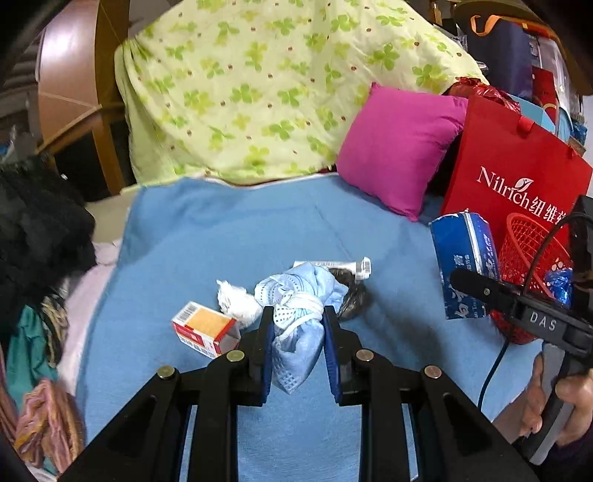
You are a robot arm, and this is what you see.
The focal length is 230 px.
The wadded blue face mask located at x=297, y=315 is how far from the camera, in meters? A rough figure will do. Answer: Its depth is about 0.11m.
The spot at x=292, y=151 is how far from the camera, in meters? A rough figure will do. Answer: Its depth is about 0.82m.
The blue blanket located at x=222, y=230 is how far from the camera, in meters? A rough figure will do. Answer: Its depth is about 0.51m.
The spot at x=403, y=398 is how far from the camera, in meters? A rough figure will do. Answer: Its depth is about 0.06m.
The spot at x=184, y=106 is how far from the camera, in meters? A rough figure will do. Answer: Its depth is about 0.70m.
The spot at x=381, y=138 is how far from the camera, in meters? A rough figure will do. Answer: Its depth is about 0.51m.
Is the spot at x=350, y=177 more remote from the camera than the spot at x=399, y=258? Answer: Yes
